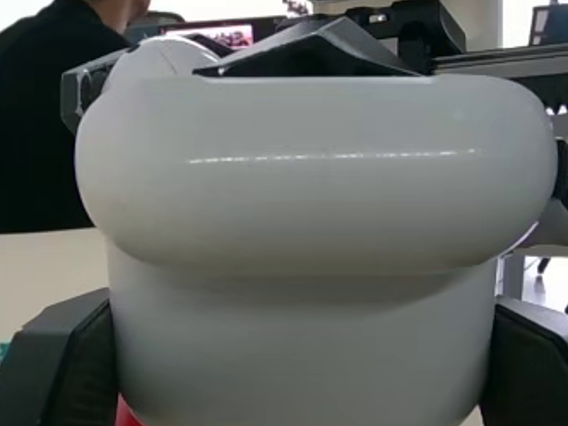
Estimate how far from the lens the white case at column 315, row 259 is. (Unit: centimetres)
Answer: 7.4
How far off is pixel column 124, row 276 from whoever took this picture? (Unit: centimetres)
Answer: 8.3
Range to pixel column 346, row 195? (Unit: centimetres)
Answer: 7.1
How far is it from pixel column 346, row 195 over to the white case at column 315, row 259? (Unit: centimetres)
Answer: 0.8
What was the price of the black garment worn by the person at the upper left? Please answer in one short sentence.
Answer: The price of the garment cannot be determined from the photo.
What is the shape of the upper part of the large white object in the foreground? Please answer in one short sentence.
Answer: It is a wide, horizontal form with rounded ends.
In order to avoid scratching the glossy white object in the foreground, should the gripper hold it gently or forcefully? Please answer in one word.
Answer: Gently
